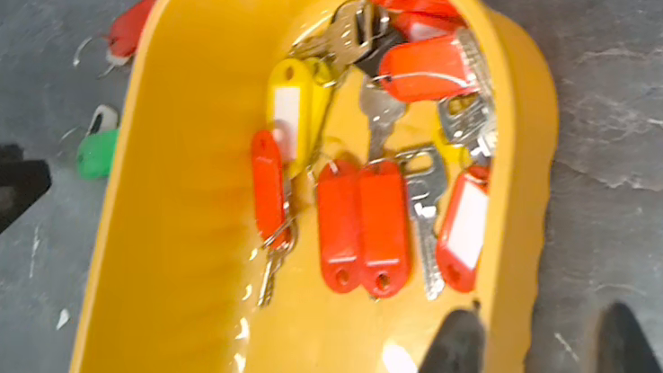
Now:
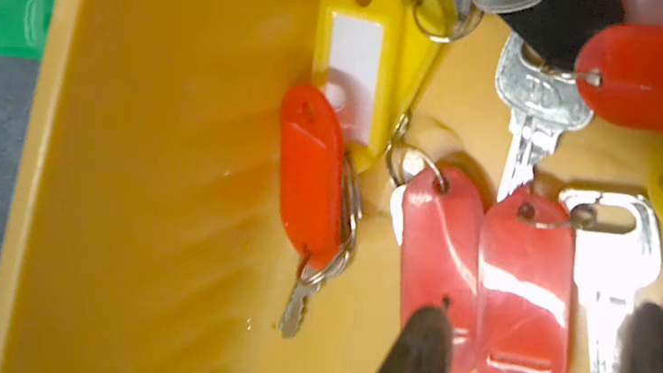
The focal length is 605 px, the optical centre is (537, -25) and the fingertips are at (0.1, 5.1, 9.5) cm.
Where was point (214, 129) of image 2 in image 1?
[212, 171]
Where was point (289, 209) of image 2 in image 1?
[258, 213]
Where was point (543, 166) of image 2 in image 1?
[385, 146]
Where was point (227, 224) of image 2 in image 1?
[222, 229]
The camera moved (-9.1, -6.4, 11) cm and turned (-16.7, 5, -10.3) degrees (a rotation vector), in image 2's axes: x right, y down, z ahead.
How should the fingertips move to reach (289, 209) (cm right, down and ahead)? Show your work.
Same point in image 1: (258, 213)
Lens distortion: small
With the camera's turn undone = (258, 213) rotated by (16.7, -5, 10.3) degrees = (187, -24)
Shift in y = -24 - 209 = -233 px
Pixels from centre = -24 - (-25) = 1 px
Depth = (focal length * move down - pixels from centre * move ahead) / shift = (605 * (-6.4) - 1 * 11) / (-233) = (-3872 - 11) / (-233) = -3883 / (-233) = 16.7 cm
Right of the camera ~ -6.8 cm
Down from the camera ~ 6.0 cm
From the fingertips = (right, down, depth) - fingertips = (-6.8, 6.0, 16.7) - (0.1, 5.1, 9.5) = (-6.9, 0.9, 7.2) cm
Between the fingers? no
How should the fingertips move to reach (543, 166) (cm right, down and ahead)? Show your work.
Same point in image 1: (385, 146)
Lens distortion: small
With the camera's turn undone = (385, 146) rotated by (16.7, -5, 10.3) degrees = (321, -66)
Shift in y = -66 - 166 = -232 px
Pixels from centre = -66 - (-25) = -41 px
Depth = (focal length * move down - pixels from centre * move ahead) / shift = (605 * (-6.4) - (-41) * 11) / (-232) = (-3872 - (-451)) / (-232) = -3421 / (-232) = 14.7 cm
Right of the camera ~ 0.1 cm
Down from the camera ~ 4.3 cm
From the fingertips = (right, down, depth) - fingertips = (0.1, 4.3, 14.7) - (0.1, 5.1, 9.5) = (0.0, -0.8, 5.2) cm
Between the fingers? no
